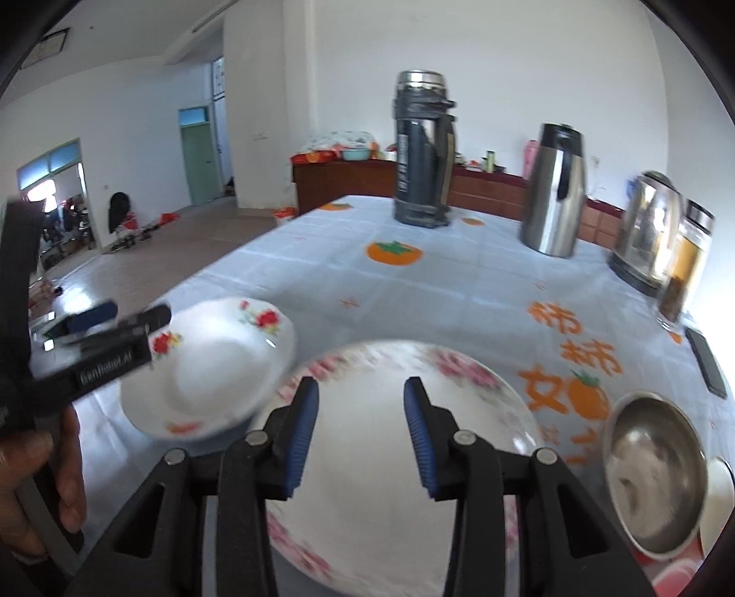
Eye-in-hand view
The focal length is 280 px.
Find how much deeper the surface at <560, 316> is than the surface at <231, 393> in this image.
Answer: 3.0 inches.
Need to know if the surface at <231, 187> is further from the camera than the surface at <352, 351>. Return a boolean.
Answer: True
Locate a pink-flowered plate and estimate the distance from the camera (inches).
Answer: <367, 459>, 6.6 inches
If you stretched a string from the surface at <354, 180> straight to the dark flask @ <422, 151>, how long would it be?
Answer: 80.3 inches.
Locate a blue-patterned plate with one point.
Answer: Not in frame.
